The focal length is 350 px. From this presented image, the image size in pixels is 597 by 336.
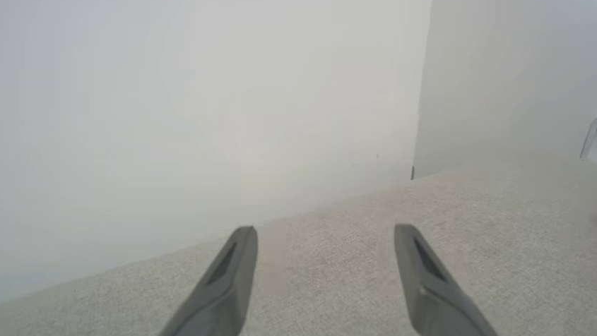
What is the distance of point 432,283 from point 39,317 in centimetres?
30.2

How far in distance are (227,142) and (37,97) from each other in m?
0.217

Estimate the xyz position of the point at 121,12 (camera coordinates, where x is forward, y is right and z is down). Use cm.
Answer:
(39.6, -19.5, -17.3)

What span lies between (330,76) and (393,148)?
208 mm

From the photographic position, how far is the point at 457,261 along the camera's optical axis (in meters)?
0.264

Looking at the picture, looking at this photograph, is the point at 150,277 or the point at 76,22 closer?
the point at 150,277

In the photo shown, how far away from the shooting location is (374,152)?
64.1cm

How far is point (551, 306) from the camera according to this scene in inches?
8.41

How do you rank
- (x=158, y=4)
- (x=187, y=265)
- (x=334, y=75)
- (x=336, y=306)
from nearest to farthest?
(x=336, y=306) < (x=187, y=265) < (x=158, y=4) < (x=334, y=75)

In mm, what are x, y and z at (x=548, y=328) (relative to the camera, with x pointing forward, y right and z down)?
(199, 158, 102)

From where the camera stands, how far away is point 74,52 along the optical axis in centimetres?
39.1

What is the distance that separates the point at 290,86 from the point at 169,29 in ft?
0.575

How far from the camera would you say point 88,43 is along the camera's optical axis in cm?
39.3

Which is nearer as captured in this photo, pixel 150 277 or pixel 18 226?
pixel 150 277

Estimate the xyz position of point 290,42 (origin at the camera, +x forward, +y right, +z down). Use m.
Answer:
(0.496, -0.011, -0.181)

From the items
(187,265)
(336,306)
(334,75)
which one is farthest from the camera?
(334,75)

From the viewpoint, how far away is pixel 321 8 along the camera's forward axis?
19.67 inches

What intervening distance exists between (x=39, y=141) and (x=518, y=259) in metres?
0.498

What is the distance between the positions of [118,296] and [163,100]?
0.256 meters

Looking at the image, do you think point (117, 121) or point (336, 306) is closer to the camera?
point (336, 306)

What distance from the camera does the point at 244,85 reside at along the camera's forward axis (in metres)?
0.488

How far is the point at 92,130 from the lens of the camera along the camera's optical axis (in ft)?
1.389

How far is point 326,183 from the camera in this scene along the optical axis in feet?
2.008
